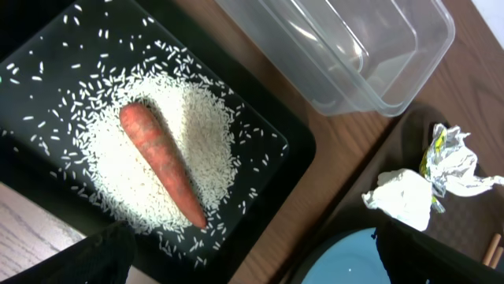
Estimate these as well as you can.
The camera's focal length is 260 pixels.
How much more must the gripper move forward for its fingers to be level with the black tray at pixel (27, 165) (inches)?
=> 4.2
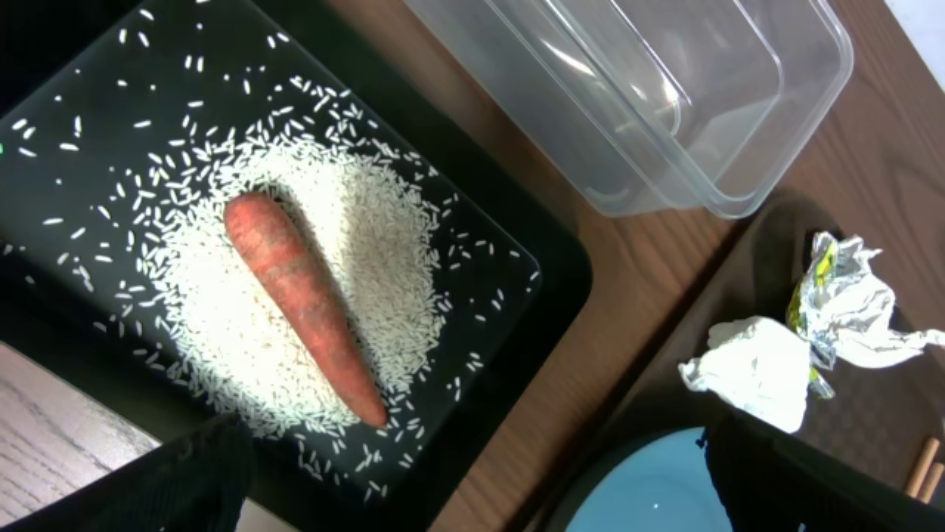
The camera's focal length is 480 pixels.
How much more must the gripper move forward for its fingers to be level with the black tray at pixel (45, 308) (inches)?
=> 4.2
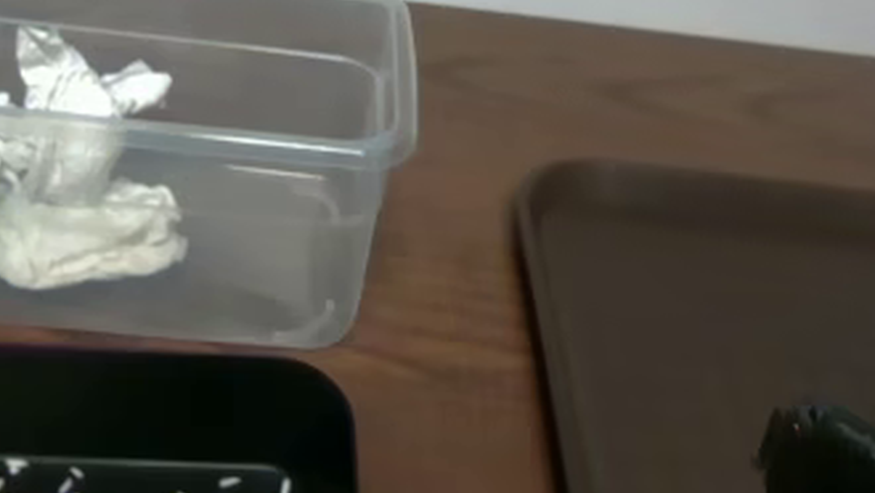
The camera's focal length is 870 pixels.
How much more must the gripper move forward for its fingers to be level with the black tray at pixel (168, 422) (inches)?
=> 5.2
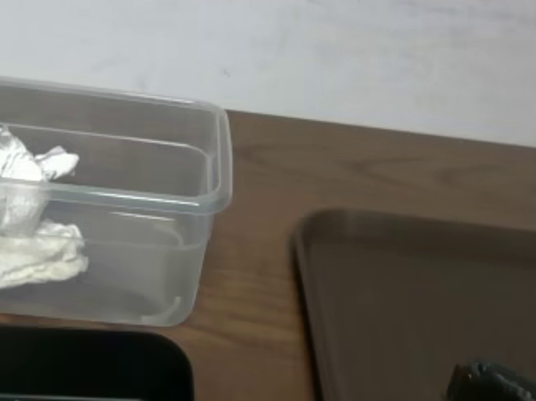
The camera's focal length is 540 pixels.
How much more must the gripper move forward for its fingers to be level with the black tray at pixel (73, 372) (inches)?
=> 5.2
